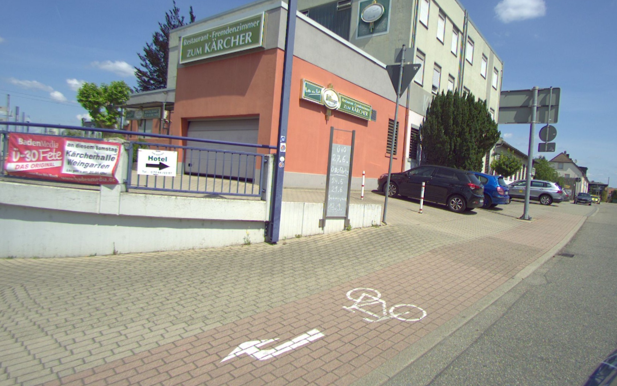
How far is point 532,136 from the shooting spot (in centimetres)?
1310

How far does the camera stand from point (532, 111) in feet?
43.7

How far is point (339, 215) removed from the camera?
739 centimetres

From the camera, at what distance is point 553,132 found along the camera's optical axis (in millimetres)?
12840

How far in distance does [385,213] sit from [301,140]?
152 inches

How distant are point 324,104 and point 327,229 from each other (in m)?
6.30

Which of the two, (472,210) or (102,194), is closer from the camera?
(102,194)

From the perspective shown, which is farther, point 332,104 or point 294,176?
point 332,104

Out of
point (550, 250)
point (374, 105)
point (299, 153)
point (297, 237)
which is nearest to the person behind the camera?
point (297, 237)

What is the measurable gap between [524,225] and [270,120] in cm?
835

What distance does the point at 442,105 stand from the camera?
58.0 feet

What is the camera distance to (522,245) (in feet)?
26.4

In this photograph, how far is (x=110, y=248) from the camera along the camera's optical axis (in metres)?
6.05

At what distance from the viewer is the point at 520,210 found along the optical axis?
14.8 metres

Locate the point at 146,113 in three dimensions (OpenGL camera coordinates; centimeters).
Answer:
(-716, 337, -1624)

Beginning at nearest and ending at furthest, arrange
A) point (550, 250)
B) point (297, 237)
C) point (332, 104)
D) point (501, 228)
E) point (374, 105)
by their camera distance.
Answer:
1. point (297, 237)
2. point (550, 250)
3. point (501, 228)
4. point (332, 104)
5. point (374, 105)

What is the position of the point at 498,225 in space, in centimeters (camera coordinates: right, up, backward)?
(566, -92, -1067)

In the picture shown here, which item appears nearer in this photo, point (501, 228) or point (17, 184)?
point (17, 184)

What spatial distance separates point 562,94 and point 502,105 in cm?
196

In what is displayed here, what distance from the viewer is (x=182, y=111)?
13.8 m

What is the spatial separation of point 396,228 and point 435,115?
11.5 meters

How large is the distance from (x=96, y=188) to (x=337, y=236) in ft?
13.9

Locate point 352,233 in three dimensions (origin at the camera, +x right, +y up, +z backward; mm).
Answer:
(880, -776, -7203)
